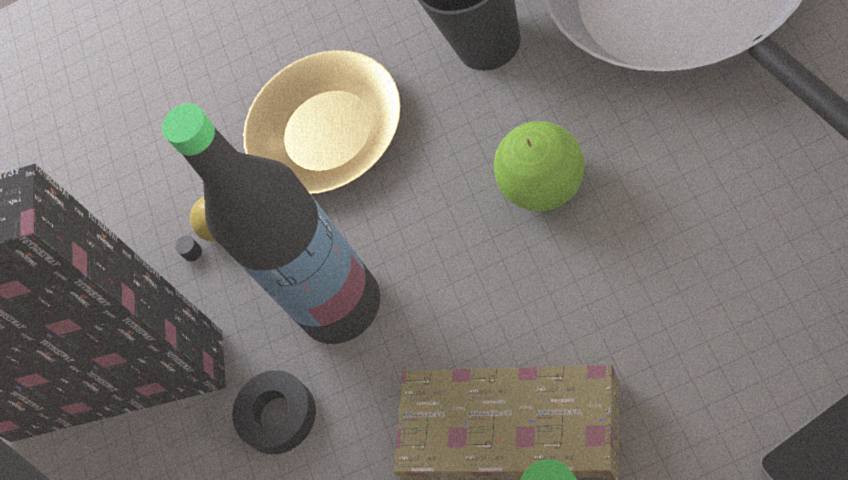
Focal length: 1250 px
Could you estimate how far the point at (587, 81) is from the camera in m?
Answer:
1.110
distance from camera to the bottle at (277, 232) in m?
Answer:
0.903
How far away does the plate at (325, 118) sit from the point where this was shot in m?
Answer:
1.170
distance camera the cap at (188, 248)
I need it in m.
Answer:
1.133
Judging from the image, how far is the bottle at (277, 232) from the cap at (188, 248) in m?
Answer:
0.254
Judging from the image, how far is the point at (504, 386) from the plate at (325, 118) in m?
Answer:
0.342
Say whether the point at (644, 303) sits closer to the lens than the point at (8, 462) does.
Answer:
no
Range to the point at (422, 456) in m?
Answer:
0.957
